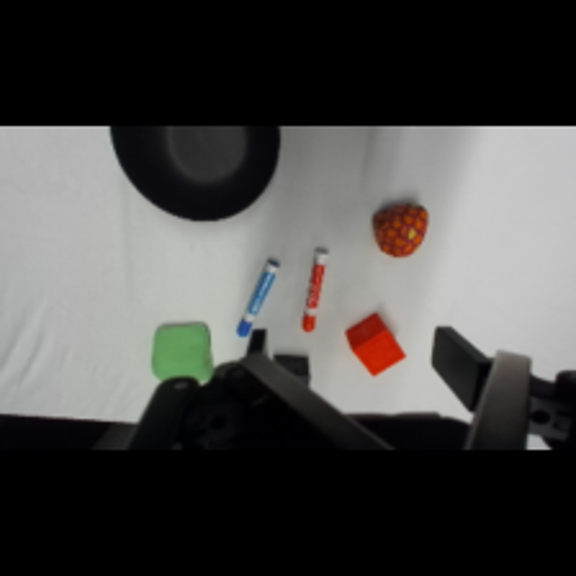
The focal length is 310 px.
Which way does the blue marker at column 258, row 297 slide in the picture if it's pulled toward the red-orange cube at column 374, row 343, left or right?

right

Shove the red marker at column 315, row 289 toward the green block at column 181, row 351: does it go left or right in this picture?

left

If a vertical crop line were drawn between the red-orange cube at column 374, row 343 and the green block at column 181, row 351, which side, right or left, should you keep to retain the red-orange cube at column 374, row 343?

right

